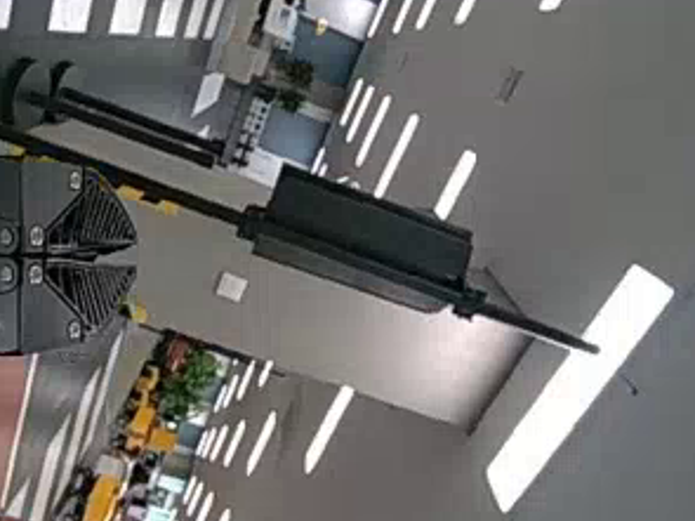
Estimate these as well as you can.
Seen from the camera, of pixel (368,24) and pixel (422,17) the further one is pixel (368,24).
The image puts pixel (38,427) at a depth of 4.35 metres.
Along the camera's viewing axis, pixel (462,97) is 4.99 metres out.
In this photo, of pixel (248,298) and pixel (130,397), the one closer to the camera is pixel (248,298).
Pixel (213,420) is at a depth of 11.64 metres.
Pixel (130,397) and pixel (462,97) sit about 7.88 metres from each other.
